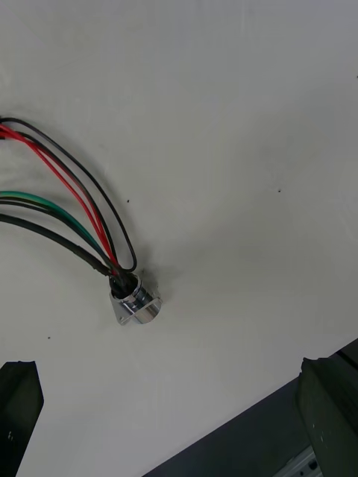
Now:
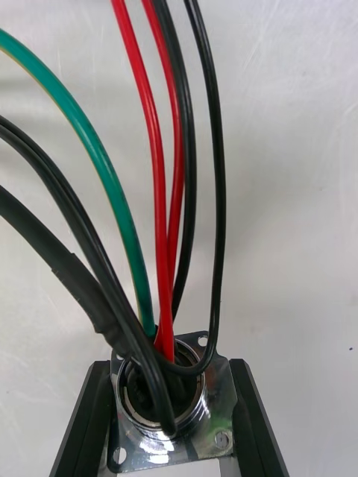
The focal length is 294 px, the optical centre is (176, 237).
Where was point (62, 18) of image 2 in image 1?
out of view
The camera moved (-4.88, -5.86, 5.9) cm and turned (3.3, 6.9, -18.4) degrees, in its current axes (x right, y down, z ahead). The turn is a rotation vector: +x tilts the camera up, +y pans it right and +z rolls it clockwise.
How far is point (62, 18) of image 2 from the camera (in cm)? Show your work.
Match in image 1: out of view, so can't triangulate
Estimated depth ≈ 10.0 cm
